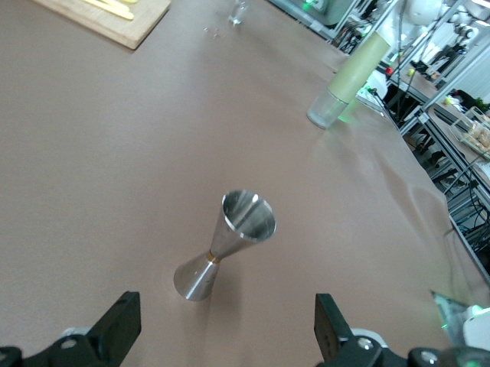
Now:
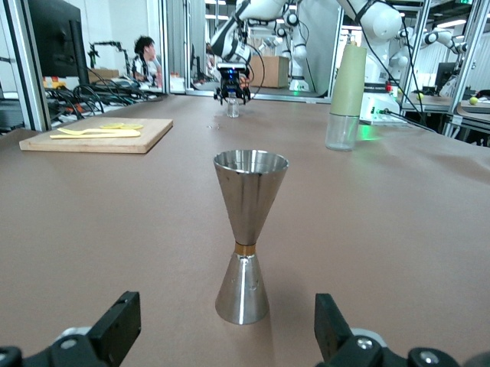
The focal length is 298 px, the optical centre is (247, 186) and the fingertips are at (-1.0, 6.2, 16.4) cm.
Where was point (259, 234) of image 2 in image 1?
[228, 255]
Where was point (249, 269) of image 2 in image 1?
[210, 272]
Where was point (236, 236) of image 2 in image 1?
[211, 250]
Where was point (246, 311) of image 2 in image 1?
[195, 293]
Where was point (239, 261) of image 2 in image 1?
[205, 263]
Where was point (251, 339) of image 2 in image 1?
[194, 313]
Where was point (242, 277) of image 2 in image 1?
[202, 273]
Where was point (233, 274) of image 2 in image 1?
[197, 268]
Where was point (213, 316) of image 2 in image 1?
[171, 287]
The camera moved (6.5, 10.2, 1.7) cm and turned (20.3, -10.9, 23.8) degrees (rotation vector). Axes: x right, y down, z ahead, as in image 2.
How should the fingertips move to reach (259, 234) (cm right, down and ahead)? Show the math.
In image 1: (228, 255)
Lens distortion: small
Without the rotation = (228, 255) rotated by (-20.3, 10.9, -23.8) degrees = (345, 371)
Disparity in y = 371 - 234 = 137 px
Pixels from centre = 371 - 186 = 185 px
Depth = (focal length · move down - pixels from centre · move ahead) / disparity = (298 · 10.2 - 185 · 1.7) / 137 = (3039.6 - 314.5) / 137 = 2725.1 / 137 = 19.9 cm
Right of the camera = (x - centre x) · depth / focal length = (259 - 247) · 19.9 / 298 = 0.8 cm
Down from the camera = (y - centre y) · depth / focal length = (234 - 186) · 19.9 / 298 = 3.2 cm
From the fingertips = (right, down, depth) - fingertips = (0.8, 3.2, 19.9) - (-1.0, 6.2, 16.4) = (1.8, -3.0, 3.5) cm
Between the fingers? no
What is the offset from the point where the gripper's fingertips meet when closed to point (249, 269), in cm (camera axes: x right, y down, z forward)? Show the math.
In image 1: (210, 272)
Lens distortion: small
Without the rotation = (210, 272) rotated by (-20.3, 10.9, -23.8) degrees = (335, 401)
Disparity in y = 401 - 269 = 132 px
Pixels from centre = 401 - 186 = 215 px
Depth = (focal length · move down - pixels from centre · move ahead) / disparity = (298 · 10.2 - 215 · 1.7) / 132 = (3039.6 - 365.5) / 132 = 2674.1 / 132 = 20.3 cm
Right of the camera = (x - centre x) · depth / focal length = (249 - 247) · 20.3 / 298 = 0.1 cm
Down from the camera = (y - centre y) · depth / focal length = (269 - 186) · 20.3 / 298 = 5.7 cm
From the fingertips = (right, down, depth) - fingertips = (0.1, 5.7, 20.3) - (-1.0, 6.2, 16.4) = (1.1, -0.5, 3.9) cm
Between the fingers? no
